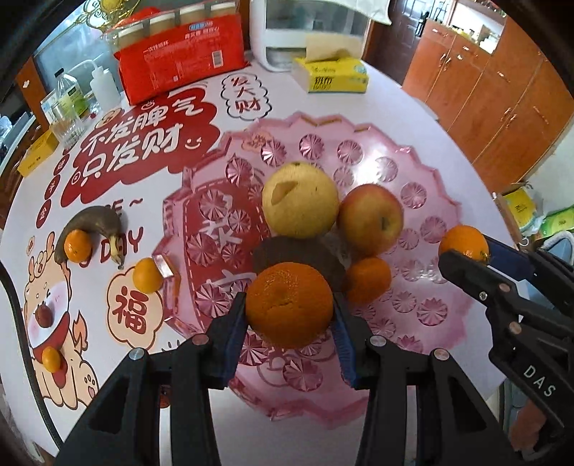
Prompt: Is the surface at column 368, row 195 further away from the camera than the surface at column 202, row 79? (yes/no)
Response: No

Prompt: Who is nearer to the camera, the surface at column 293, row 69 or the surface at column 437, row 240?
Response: The surface at column 437, row 240

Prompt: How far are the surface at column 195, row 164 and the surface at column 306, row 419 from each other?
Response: 0.248 m

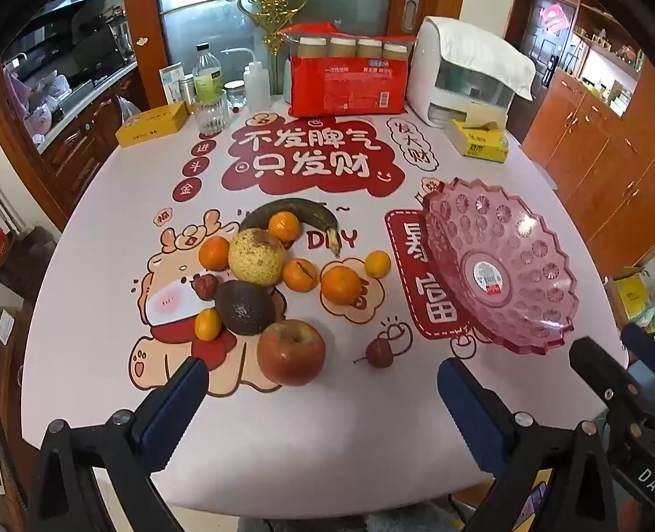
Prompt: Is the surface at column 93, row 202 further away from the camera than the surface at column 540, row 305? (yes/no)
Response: Yes

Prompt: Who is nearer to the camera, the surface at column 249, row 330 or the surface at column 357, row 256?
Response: The surface at column 249, row 330

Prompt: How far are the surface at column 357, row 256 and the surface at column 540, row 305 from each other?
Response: 0.285 m

